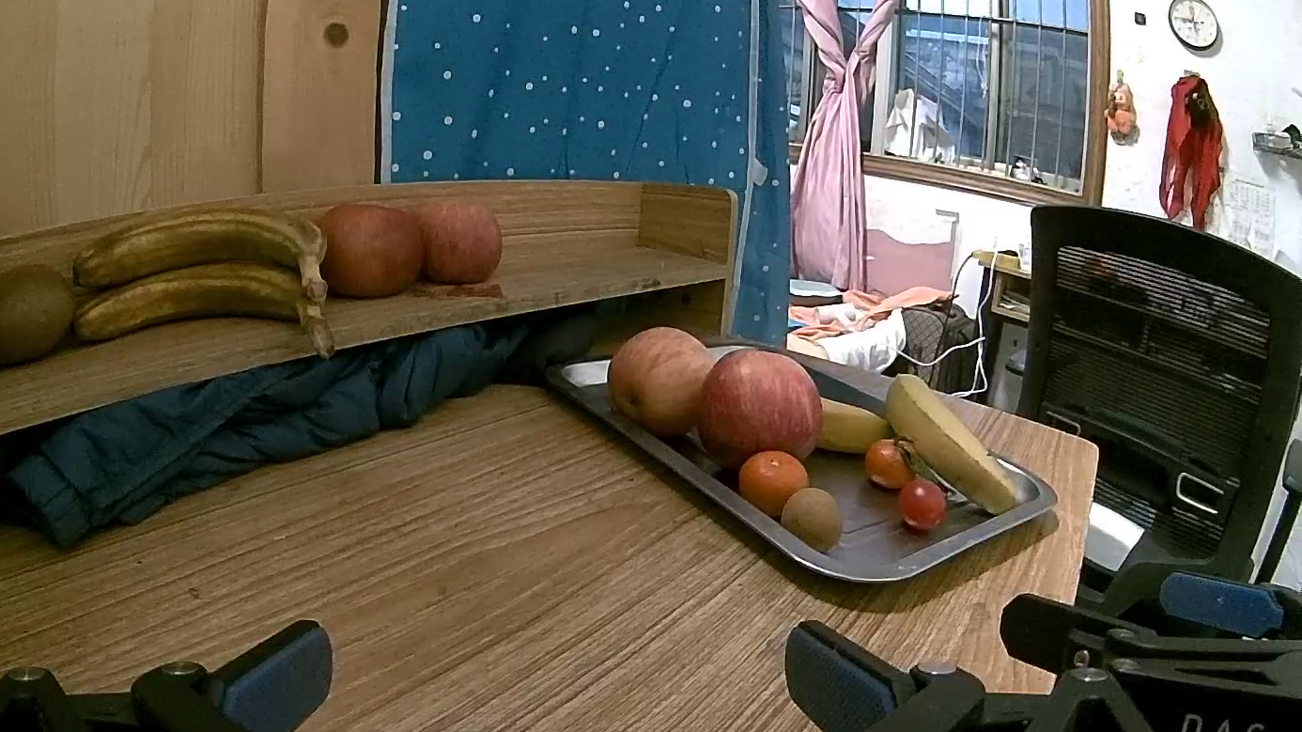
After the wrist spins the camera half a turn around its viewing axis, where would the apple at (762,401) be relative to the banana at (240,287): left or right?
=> Left.
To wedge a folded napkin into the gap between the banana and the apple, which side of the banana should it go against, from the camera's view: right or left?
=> Right.
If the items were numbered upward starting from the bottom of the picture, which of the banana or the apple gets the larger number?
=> The banana.
